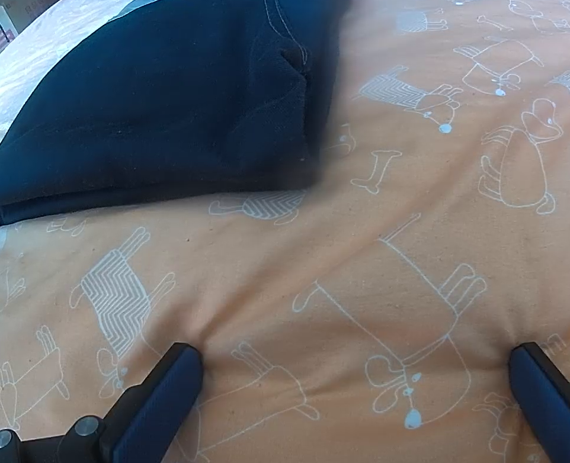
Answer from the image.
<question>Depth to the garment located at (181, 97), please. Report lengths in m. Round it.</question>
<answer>0.16 m</answer>
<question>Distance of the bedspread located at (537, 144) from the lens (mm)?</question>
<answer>117 mm</answer>
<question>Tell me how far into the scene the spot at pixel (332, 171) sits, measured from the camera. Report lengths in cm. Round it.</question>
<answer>13 cm</answer>
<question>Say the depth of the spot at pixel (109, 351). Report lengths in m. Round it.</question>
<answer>0.11 m</answer>
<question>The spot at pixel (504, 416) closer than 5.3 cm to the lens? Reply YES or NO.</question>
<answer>NO</answer>
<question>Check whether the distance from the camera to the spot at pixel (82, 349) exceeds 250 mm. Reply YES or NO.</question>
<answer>NO</answer>
